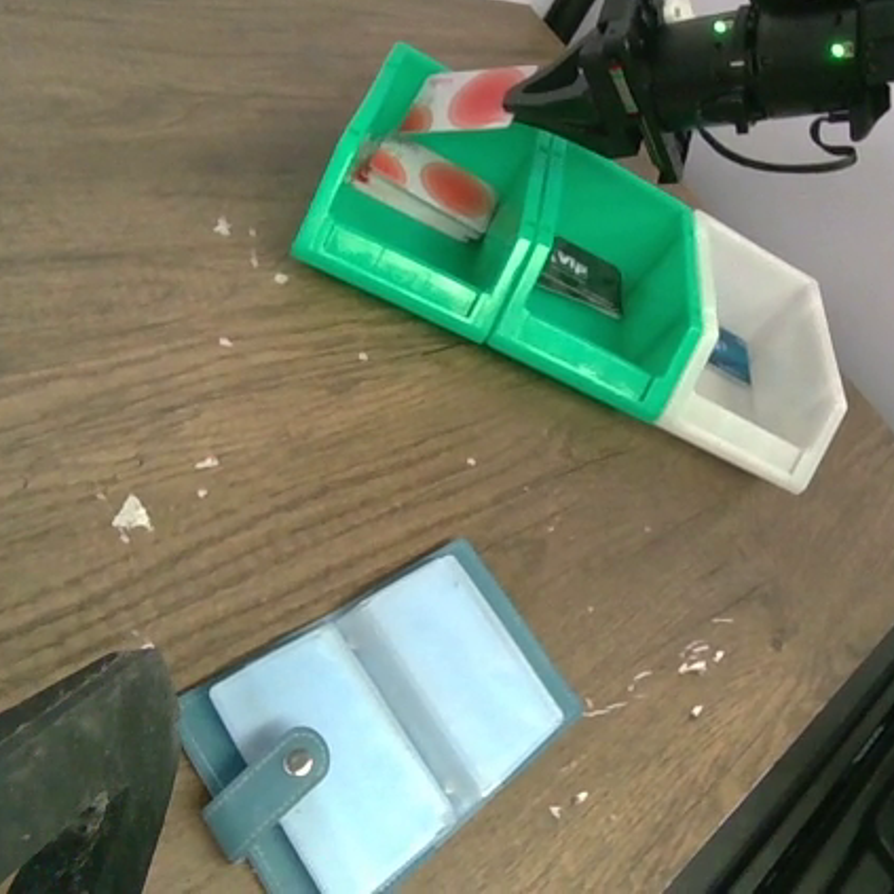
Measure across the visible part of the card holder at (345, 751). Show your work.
True size ≈ 16.3 cm
Edge pixels: (214, 832), (540, 647)
Size in pixels = √((540 - 214)² + (832 - 647)²) = 375 px
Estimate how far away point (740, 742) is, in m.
0.442
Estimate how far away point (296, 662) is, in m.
0.336
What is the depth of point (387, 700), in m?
0.348
